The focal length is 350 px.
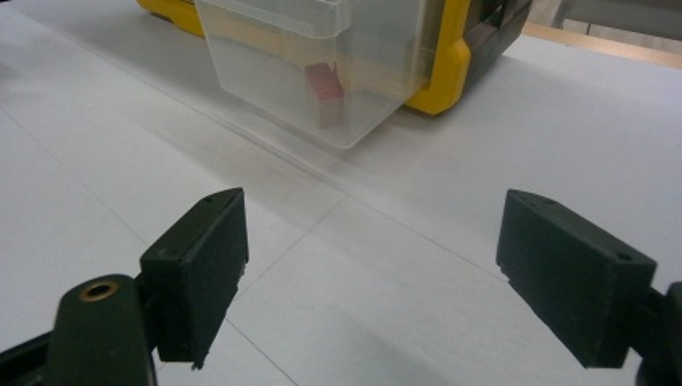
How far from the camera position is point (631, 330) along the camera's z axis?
0.066 meters

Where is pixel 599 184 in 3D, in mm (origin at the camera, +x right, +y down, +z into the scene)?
(157, -5, 211)

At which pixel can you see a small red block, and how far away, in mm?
(325, 90), 175 mm

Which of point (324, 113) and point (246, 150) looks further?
point (246, 150)

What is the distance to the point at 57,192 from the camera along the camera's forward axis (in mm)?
208

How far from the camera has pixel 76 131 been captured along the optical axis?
0.251 meters

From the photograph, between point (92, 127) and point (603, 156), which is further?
point (92, 127)

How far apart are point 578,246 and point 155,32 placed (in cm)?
42.9

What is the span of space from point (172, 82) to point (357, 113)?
19.6 centimetres

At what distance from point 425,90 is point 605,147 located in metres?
0.129

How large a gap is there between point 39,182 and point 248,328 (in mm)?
172

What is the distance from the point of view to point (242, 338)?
0.484ft

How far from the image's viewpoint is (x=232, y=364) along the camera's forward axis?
0.140 meters

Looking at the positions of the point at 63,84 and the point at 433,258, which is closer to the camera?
the point at 433,258

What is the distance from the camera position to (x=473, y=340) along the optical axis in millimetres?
147

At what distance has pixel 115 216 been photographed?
0.640ft

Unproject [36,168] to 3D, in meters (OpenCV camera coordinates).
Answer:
(-0.196, -0.016, 0.224)

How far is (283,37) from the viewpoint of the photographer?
171mm
